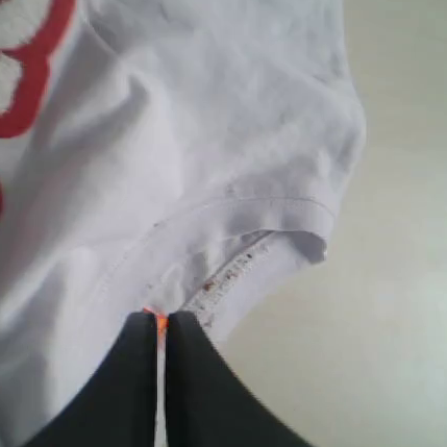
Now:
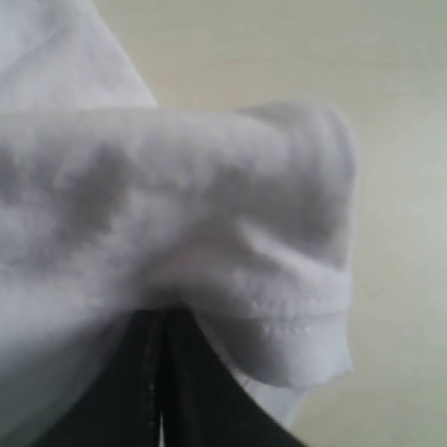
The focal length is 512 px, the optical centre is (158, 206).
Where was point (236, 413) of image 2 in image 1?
on the gripper
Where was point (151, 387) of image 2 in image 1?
on the gripper
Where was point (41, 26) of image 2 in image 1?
out of view
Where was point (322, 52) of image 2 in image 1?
out of view
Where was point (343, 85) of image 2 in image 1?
out of view
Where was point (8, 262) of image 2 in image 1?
out of view
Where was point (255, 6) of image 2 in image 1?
out of view
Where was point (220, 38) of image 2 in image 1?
out of view
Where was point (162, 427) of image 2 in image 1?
on the gripper
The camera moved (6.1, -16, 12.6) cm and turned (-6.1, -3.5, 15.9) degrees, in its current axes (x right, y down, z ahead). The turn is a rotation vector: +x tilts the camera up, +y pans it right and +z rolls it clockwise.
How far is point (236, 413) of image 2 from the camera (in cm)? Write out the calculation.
Match in image 1: it moves with the camera, so can't triangulate
Estimated depth ≈ 7.6 cm
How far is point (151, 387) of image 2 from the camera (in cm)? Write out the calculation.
Match in image 1: it moves with the camera, so can't triangulate
Estimated depth ≈ 8.4 cm
